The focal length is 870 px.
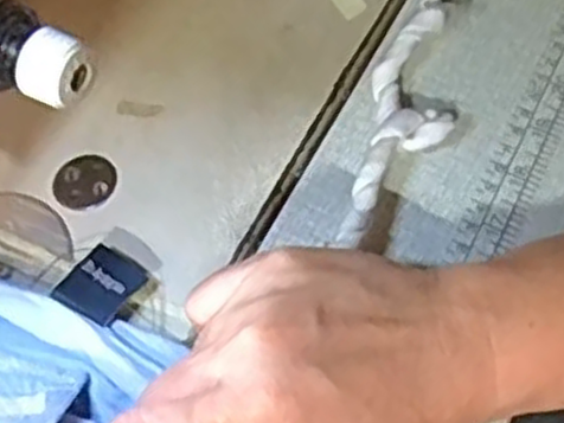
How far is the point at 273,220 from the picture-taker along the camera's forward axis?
35.1cm

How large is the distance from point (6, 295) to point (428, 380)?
0.514ft

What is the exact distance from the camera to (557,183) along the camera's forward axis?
0.344 metres

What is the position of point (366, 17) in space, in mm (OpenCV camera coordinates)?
(39, -88, 391)

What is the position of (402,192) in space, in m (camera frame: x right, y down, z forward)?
(0.049, -0.008, 0.349)

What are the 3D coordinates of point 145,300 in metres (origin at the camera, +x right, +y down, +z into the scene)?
(-0.050, 0.033, 0.338)

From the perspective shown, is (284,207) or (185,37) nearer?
(284,207)

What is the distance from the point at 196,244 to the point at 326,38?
0.362 feet

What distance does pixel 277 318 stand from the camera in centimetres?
25.9

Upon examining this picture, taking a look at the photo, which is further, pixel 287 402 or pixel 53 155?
pixel 53 155

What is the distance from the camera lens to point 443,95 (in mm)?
367

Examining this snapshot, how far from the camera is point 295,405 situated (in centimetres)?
24.5

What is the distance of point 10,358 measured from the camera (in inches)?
12.45

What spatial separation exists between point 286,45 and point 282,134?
0.047 m

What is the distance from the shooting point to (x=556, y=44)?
1.229ft

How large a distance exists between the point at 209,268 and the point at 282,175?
0.157 feet

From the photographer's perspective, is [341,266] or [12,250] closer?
[341,266]

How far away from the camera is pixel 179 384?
0.863 ft

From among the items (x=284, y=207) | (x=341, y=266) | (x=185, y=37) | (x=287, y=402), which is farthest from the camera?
(x=185, y=37)

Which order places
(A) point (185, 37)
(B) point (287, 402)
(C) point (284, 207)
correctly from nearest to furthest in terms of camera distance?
(B) point (287, 402), (C) point (284, 207), (A) point (185, 37)

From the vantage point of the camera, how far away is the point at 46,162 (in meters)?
0.369

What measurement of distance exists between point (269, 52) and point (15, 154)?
0.112 meters

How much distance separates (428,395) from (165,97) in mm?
180
